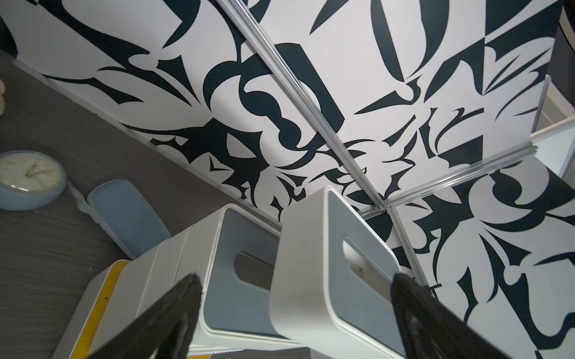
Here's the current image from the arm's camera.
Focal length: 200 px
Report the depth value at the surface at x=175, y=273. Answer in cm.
21.8cm
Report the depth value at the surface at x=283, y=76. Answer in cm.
45.6cm
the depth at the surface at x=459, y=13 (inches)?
15.9in
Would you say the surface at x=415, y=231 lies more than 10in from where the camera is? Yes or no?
Yes
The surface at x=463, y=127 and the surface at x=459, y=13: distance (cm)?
32.0cm
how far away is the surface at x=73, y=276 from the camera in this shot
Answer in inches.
13.4in
